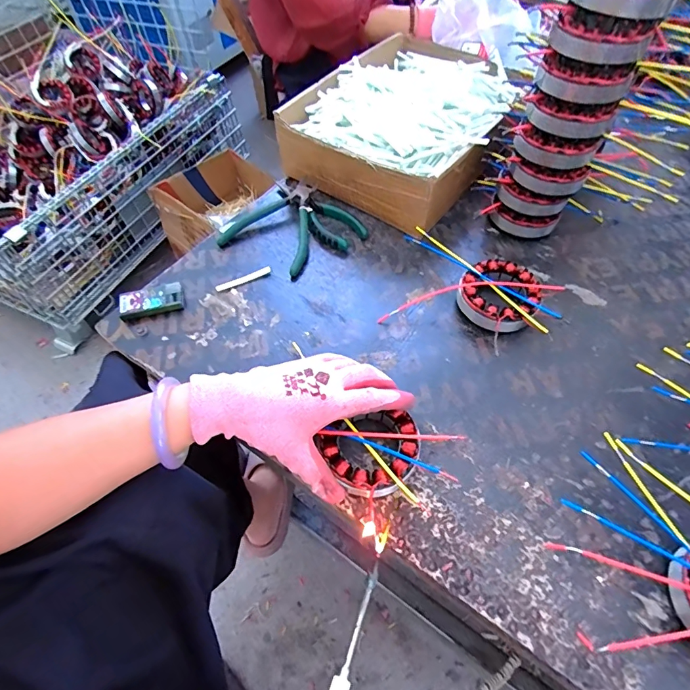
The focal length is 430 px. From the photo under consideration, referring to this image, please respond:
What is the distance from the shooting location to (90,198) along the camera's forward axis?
1028 mm

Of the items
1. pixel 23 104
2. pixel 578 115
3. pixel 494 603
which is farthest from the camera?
pixel 23 104

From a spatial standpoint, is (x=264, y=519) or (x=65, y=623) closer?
(x=65, y=623)

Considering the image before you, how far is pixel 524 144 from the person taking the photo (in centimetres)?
46.6

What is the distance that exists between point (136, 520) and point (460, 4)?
2.586 feet

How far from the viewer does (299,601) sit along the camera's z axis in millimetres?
817

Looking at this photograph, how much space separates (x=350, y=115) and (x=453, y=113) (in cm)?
13.6

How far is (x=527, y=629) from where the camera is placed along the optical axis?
1.033 ft

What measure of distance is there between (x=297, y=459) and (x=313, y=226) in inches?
12.43

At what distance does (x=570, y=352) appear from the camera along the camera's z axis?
0.451 m

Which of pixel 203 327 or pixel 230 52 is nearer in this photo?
pixel 203 327

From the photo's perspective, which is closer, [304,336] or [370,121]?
[304,336]

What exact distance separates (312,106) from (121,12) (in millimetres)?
1091

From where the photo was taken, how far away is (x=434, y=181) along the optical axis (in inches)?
18.81

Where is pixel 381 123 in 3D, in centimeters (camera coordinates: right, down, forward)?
(4.5, -27.7, 53.0)

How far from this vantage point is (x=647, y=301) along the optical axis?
0.492 m

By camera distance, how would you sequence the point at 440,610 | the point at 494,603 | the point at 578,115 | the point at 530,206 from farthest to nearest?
1. the point at 440,610
2. the point at 530,206
3. the point at 578,115
4. the point at 494,603

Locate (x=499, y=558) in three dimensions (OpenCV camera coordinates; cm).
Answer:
(12.4, 17.0, 34.2)

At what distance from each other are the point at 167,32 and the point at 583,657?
1.567 m

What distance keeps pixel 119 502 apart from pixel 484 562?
0.946ft

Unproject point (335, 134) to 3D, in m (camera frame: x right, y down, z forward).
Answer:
(-0.012, -0.272, 0.548)

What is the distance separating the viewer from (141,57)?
1303 millimetres

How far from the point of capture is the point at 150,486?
1.098 feet
